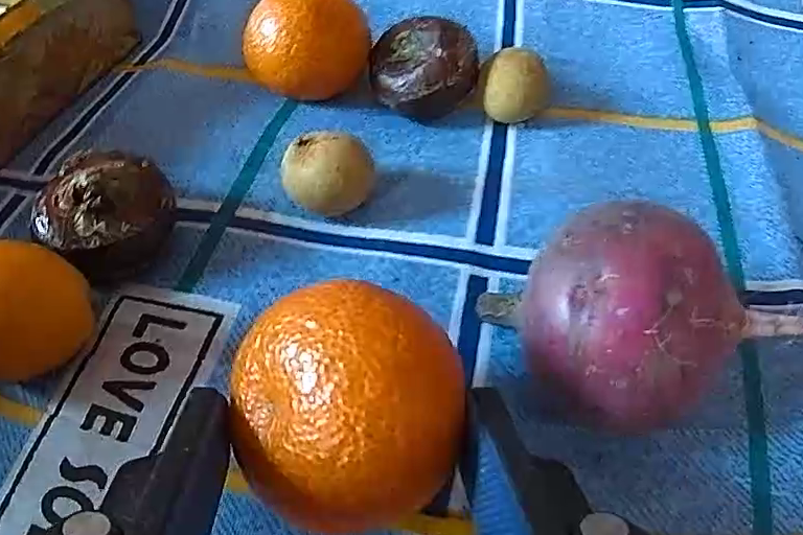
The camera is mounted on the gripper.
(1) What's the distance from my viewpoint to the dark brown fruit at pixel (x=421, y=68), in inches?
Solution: 8.4 in, roughly.
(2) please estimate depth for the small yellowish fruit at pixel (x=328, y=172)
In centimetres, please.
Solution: I'd estimate 18.0 cm.
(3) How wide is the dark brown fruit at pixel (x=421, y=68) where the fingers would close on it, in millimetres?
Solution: Maybe 39 mm.
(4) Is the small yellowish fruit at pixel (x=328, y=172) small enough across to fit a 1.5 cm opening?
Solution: no
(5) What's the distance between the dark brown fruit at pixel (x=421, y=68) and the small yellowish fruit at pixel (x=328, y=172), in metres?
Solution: Around 0.061 m, point to point.
